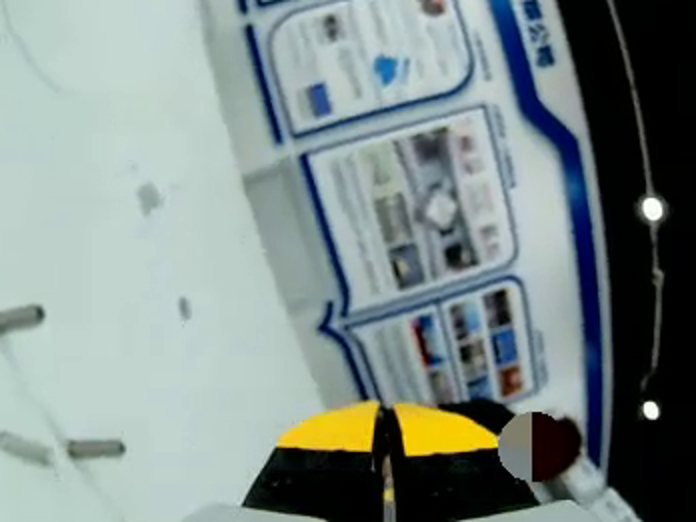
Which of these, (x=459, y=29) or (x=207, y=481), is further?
(x=459, y=29)

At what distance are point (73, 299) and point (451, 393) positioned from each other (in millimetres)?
2658

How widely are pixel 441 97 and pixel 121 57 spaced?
1917mm

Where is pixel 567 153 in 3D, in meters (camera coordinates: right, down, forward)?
(1.313, -0.624, 2.245)

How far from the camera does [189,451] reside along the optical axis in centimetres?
46.7

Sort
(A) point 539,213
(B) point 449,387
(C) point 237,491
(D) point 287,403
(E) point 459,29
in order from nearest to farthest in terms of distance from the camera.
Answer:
(C) point 237,491
(D) point 287,403
(E) point 459,29
(A) point 539,213
(B) point 449,387

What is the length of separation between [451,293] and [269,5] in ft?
6.396

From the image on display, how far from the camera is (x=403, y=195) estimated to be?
2287 millimetres

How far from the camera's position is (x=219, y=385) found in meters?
0.626

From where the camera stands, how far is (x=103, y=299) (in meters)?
0.397

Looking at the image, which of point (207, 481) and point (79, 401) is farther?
point (207, 481)

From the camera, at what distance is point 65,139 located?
0.371 m

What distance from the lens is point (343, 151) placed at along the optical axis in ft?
7.241

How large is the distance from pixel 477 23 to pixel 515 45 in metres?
0.258

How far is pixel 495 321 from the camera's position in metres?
2.552

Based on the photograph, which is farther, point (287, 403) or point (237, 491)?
point (287, 403)

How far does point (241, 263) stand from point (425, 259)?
1626 millimetres

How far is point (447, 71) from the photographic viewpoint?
2.088 metres

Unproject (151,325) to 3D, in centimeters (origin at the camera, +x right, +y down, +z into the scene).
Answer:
(-24.4, 8.4, 48.4)

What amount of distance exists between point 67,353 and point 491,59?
2.366 m

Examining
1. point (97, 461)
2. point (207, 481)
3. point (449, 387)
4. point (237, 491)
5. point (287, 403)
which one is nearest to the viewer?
point (97, 461)

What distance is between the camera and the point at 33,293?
0.290m

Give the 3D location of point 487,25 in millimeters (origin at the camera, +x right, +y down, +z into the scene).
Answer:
(766, -1302, 2004)
